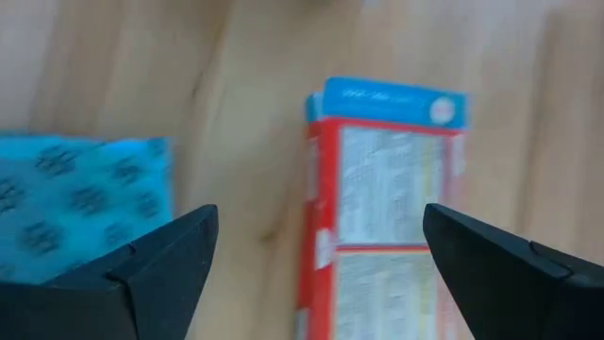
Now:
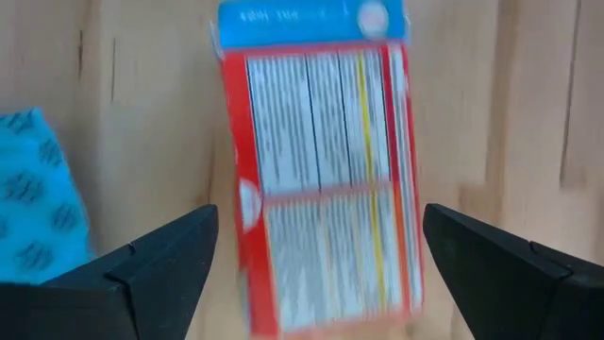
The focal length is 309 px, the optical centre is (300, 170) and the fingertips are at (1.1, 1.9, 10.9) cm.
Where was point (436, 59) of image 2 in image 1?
[483, 146]
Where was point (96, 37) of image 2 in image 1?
[211, 84]
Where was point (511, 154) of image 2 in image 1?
[537, 231]
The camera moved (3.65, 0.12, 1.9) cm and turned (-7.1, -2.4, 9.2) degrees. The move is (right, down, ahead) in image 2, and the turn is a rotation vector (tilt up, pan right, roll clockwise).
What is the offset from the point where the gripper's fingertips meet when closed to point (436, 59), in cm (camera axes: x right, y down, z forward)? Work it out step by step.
In image 1: (483, 146)
Lens distortion: small
Corrected for the turn = (483, 146) rotated by (7.1, 2.4, -9.2) degrees = (496, 74)
Disparity in x = 496 - 436 = 60 px
Pixels from centre = 496 - 300 = 196 px
Depth = (focal length × move right - pixels from centre × move ahead) / disparity = (309 × 3.65 - 196 × 1.9) / 60 = (1127.85 - 372.4) / 60 = 755.45 / 60 = 12.6 cm
Right of the camera = (x - centre x) × depth / focal length = (436 - 300) × 12.6 / 309 = 5.5 cm
Down from the camera = (y - centre y) × depth / focal length = (59 - 170) × 12.6 / 309 = -4.5 cm
From the fingertips = (right, down, depth) - fingertips = (5.5, -4.5, 12.6) - (1.1, 1.9, 10.9) = (4.4, -6.4, 1.7) cm
Between the fingers? no
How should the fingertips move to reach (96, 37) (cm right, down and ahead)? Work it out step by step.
In image 1: (211, 84)
Lens distortion: small
Corrected for the turn = (211, 84) rotated by (7.1, 2.4, -9.2) degrees = (206, 58)
Disparity in x = 206 - 96 = 110 px
Pixels from centre = 206 - 300 = -94 px
Depth = (focal length × move right - pixels from centre × move ahead) / disparity = (309 × 3.65 - (-94) × 1.9) / 110 = (1127.85 - (-178.6)) / 110 = 1306.45 / 110 = 11.9 cm
Right of the camera ≈ -8.0 cm
Down from the camera ≈ -5.2 cm
From the fingertips = (right, down, depth) - fingertips = (-8.0, -5.2, 11.9) - (1.1, 1.9, 10.9) = (-9.1, -7.1, 1.0) cm
Between the fingers? no
